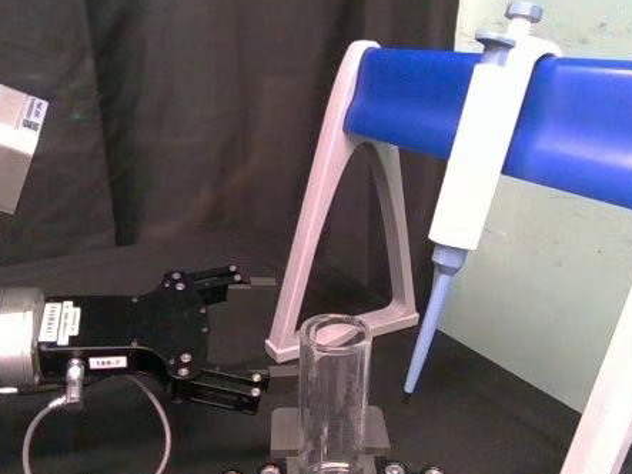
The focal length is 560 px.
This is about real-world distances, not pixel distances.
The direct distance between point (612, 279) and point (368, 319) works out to 360 mm.
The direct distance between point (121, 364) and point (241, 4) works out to 552 mm.
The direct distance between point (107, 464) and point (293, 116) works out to 557 mm.
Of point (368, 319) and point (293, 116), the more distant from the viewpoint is point (293, 116).
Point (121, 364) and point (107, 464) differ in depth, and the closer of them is point (121, 364).
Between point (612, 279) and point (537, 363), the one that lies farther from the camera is point (537, 363).
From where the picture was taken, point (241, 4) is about 726 mm away.
